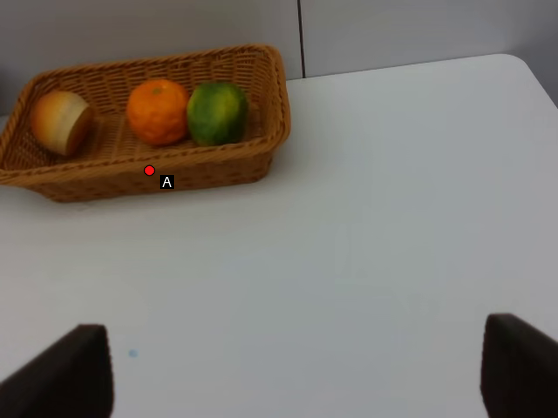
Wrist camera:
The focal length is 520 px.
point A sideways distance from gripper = Left: 127 mm
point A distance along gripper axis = 384 mm
